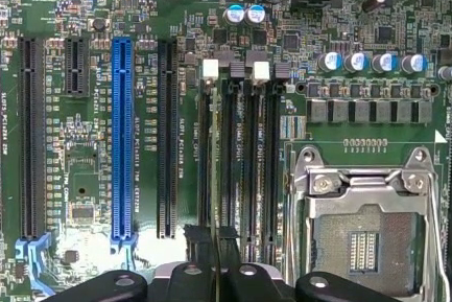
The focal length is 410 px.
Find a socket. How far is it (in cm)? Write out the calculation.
Position in the image: (364, 237)
Edges: (308, 233), (435, 223)
Size in pixels = √((435 − 308)² + (233 − 223)²) = 127 px
Physical size ≈ 6.4 cm
Depth = focal length × physical size / size in pixels = 410 × 6.4 / 127 = 20.7 cm
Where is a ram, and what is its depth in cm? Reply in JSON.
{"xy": [216, 169], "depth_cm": 19.0}
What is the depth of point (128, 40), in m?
0.182
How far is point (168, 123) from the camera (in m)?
0.190
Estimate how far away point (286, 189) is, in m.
0.195
